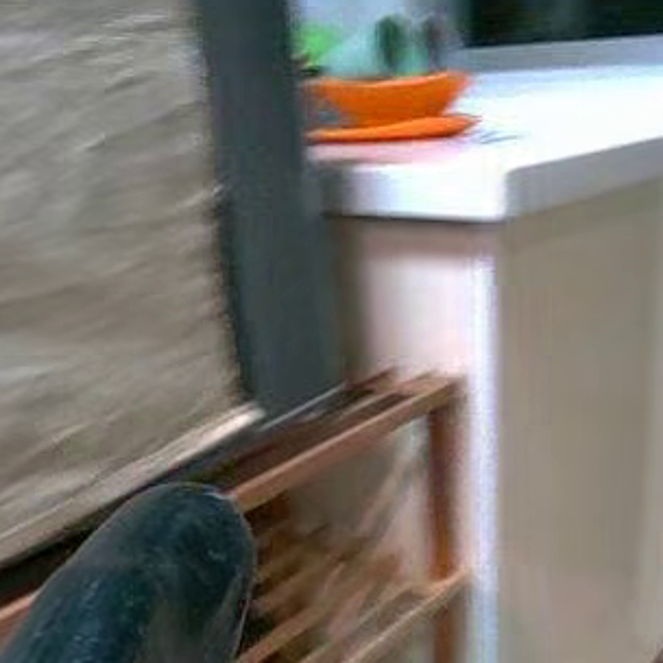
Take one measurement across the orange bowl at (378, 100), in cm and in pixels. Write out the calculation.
Physical size ≈ 14.1 cm
Opposite edges: (324, 103), (457, 96)
Size in the image = √((457 - 324)² + (103 - 96)²) = 133 px
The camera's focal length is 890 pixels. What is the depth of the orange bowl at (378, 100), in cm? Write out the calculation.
Depth = focal length · physical size / size in the image = 890 · 14.1 / 133 = 94.4 cm
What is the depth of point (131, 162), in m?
0.44
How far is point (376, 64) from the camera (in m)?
0.93
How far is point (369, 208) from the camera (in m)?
0.68
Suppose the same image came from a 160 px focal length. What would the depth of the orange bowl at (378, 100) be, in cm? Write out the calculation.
Depth = focal length · physical size / size in the image = 160 · 14.1 / 133 = 17.0 cm
